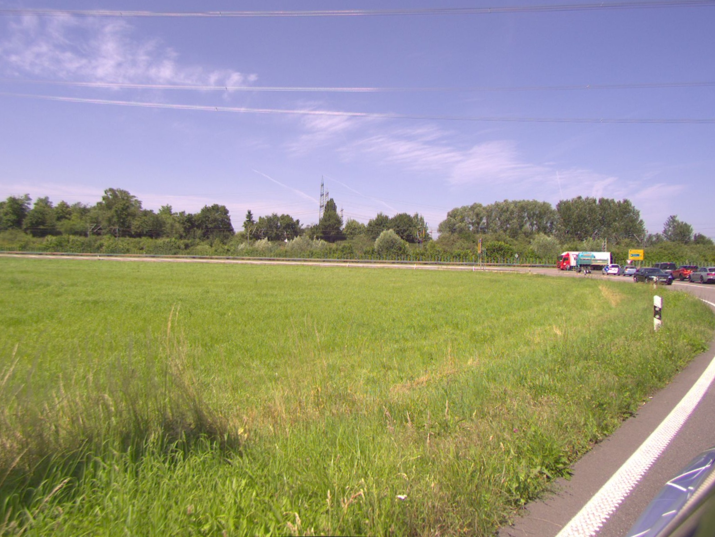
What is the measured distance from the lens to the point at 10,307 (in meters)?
15.9

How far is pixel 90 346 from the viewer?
35.7 ft

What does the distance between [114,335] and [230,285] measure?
19787 millimetres

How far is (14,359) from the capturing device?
9.62m

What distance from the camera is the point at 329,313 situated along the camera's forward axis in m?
18.6

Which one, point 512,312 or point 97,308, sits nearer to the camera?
point 97,308

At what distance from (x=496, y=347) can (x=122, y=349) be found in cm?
1048

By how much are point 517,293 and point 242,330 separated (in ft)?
73.3

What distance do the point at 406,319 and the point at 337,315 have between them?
2.82 metres

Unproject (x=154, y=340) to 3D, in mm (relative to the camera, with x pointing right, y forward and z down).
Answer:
(-5601, 11873, 1910)

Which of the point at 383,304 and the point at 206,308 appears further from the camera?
the point at 383,304

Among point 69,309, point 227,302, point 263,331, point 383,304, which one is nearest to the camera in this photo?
point 263,331

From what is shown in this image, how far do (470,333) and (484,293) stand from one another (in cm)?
1616

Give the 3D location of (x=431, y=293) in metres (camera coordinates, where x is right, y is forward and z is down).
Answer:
(5.20, 31.77, 1.69)

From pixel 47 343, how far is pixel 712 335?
15.7 meters

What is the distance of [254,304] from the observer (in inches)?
821

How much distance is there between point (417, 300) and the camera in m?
25.6

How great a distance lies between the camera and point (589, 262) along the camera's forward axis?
3044 inches

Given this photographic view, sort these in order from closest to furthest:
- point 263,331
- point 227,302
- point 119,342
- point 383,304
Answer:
point 119,342 → point 263,331 → point 227,302 → point 383,304

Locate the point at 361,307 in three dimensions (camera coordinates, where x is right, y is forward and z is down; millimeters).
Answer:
(175, 20801, 1739)

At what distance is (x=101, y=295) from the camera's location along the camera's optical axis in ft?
70.8

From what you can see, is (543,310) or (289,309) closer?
(289,309)

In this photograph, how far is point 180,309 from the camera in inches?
695
